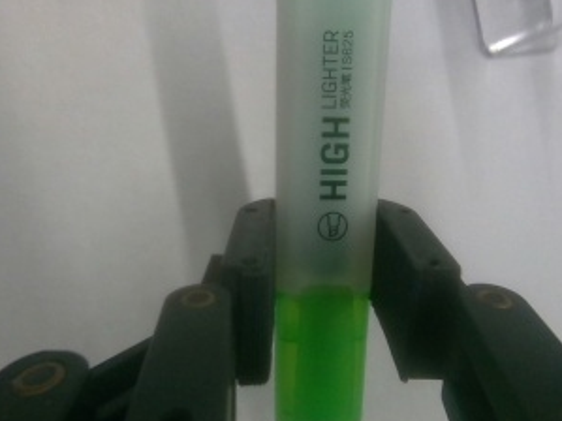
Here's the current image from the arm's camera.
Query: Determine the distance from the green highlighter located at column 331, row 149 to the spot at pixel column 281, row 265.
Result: My estimate is 2.5 centimetres.
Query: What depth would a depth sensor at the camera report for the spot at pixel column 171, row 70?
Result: It's 13.9 centimetres away.
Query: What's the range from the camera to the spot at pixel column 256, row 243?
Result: The depth is 7.4 centimetres.
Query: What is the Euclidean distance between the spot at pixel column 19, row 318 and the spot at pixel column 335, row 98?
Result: About 11.2 centimetres.
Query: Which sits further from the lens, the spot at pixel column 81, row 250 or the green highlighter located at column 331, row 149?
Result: The spot at pixel column 81, row 250 is the more distant one.
